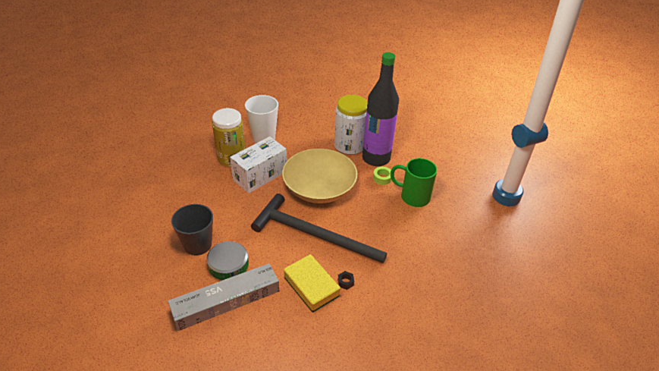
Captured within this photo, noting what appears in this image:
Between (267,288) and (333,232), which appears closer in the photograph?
(267,288)

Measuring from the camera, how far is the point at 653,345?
1.004 metres

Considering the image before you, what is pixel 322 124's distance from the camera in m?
1.486

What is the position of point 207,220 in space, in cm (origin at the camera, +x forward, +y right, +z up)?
(113.3, -26.6, -7.6)

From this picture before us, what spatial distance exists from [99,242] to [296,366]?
528 mm

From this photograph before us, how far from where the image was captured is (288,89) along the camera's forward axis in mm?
1608

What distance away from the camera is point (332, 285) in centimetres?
104.3

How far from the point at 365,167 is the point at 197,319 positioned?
58.5 centimetres

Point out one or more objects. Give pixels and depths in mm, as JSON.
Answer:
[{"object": "cup", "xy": [194, 223], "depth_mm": 1147}, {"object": "mug", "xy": [415, 186], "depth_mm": 1212}, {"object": "can", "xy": [227, 260], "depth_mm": 1076}]

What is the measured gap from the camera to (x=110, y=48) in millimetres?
1758

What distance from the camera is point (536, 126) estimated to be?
1.118m

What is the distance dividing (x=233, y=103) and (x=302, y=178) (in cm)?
39.3

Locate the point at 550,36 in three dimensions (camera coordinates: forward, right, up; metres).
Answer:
(1.007, 0.426, 0.287)

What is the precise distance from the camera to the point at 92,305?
102.8cm

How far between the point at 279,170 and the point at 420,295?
47.3cm

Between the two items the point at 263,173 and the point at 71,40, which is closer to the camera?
the point at 263,173

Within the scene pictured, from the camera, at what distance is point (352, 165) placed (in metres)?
1.287

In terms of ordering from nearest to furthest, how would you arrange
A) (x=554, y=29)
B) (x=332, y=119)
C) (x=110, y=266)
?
1. (x=554, y=29)
2. (x=110, y=266)
3. (x=332, y=119)
